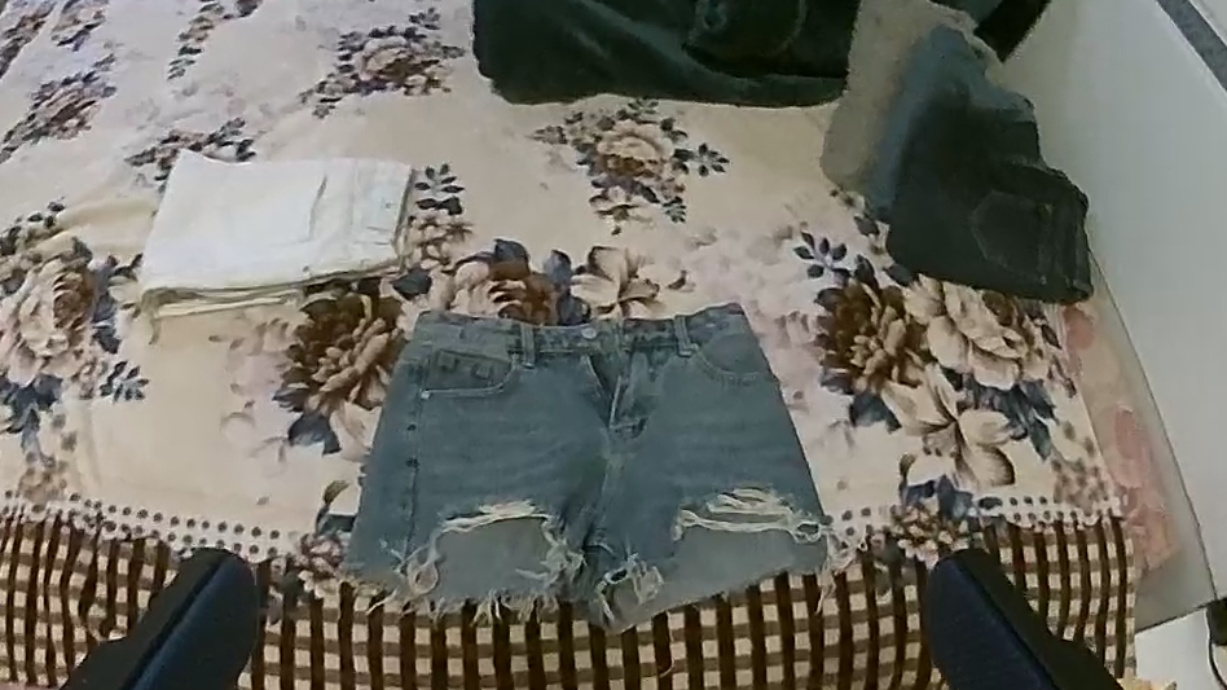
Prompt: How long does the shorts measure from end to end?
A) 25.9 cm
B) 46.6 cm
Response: B) 46.6 cm

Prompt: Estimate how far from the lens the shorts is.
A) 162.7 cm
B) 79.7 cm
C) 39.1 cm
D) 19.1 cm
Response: B) 79.7 cm

